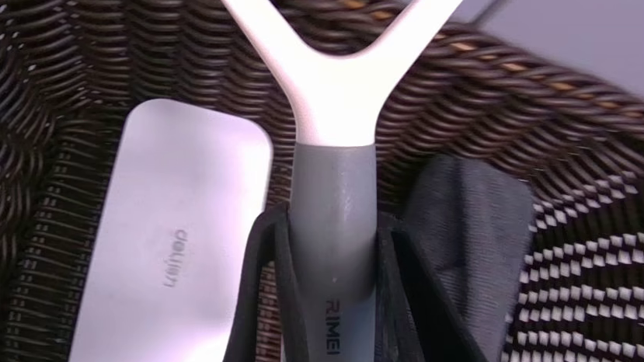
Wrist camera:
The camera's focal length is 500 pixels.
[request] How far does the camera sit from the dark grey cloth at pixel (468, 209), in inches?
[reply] 8 in
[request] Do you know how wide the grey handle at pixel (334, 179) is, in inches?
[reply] 1 in
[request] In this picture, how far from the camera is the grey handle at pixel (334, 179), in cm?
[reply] 13 cm
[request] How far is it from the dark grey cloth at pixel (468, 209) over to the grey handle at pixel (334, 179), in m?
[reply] 0.09 m
